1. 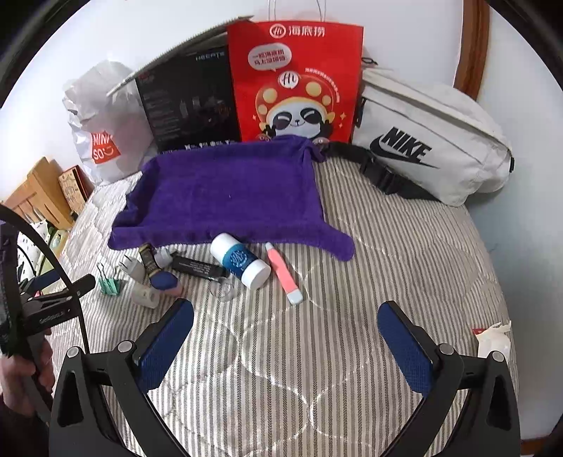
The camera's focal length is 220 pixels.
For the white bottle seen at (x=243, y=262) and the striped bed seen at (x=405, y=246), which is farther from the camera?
the striped bed
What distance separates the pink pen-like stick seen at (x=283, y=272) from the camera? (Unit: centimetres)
about 25.5 cm
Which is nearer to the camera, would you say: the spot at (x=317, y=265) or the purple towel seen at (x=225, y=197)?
the spot at (x=317, y=265)
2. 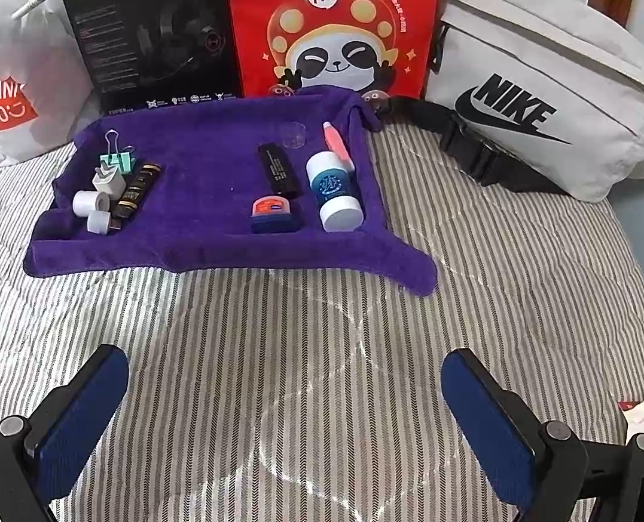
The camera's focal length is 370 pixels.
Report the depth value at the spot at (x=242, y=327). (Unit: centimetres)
about 28.2 cm
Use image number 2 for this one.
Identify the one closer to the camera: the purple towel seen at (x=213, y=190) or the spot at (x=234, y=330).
the spot at (x=234, y=330)
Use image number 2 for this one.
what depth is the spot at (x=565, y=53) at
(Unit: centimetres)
about 27.1 cm
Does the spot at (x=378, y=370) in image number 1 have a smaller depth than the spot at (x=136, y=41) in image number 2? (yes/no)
yes
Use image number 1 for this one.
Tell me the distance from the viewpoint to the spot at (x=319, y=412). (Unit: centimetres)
about 16.8 cm
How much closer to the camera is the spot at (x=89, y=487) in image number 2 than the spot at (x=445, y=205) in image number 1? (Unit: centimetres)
13.8 cm
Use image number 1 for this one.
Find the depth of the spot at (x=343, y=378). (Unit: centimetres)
about 18.9 cm
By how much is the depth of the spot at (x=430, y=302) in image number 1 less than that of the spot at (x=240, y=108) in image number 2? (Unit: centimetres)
16.1 cm
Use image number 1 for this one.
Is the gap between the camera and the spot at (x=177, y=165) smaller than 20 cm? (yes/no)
no
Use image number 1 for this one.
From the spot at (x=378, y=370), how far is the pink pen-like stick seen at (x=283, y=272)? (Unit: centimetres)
about 16.1 cm
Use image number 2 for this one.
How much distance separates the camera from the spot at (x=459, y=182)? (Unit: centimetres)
about 37.5 cm
